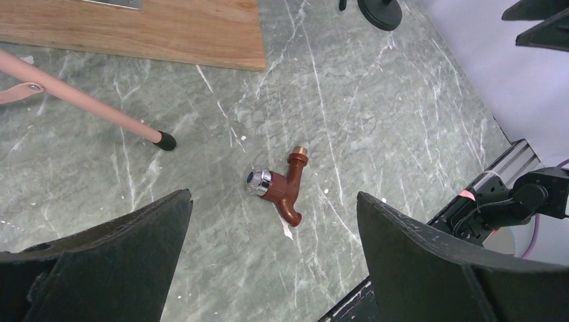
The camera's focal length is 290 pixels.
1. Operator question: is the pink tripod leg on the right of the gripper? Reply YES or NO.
NO
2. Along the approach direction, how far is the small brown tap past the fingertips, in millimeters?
122 mm
